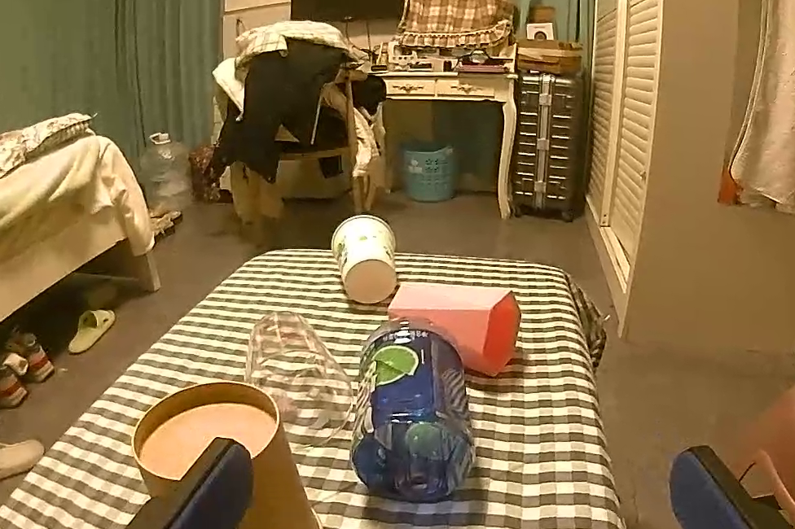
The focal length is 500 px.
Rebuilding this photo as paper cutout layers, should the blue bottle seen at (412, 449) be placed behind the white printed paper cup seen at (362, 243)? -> no
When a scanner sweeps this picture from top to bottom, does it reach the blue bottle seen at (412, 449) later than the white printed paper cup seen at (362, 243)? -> yes
